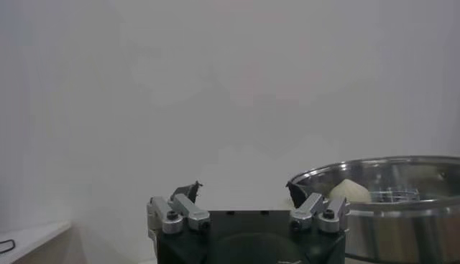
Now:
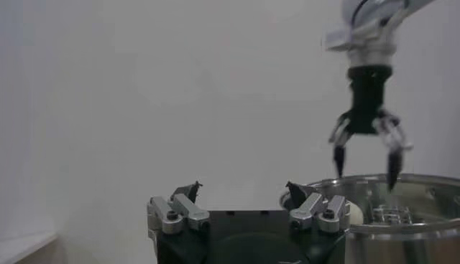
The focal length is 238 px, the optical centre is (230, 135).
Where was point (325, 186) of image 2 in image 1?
[334, 171]
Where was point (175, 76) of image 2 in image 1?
[179, 65]
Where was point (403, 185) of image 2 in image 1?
[413, 167]
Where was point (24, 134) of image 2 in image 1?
[34, 127]
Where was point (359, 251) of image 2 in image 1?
[369, 229]
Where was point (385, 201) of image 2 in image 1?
[395, 183]
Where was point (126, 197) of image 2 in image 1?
[135, 187]
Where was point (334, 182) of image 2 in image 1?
[343, 166]
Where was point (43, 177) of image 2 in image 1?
[55, 169]
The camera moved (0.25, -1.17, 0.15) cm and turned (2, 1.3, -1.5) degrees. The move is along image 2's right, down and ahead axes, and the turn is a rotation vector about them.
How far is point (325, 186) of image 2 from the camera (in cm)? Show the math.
Same point in image 1: (334, 171)
Lens distortion: small
Corrected for the turn = (334, 171) rotated by (-2, -1.3, 1.5) degrees = (327, 182)
Parallax in y = 182 - 186 = -4 px, too small to triangulate
Estimated depth: about 52.1 cm
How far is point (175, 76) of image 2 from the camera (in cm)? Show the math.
Same point in image 1: (179, 65)
Lens distortion: small
Corrected for the turn = (179, 65) rotated by (-2, -1.3, 1.5) degrees = (176, 72)
Parallax in y = 72 - 76 = -4 px, too small to triangulate
Estimated depth: about 67.0 cm
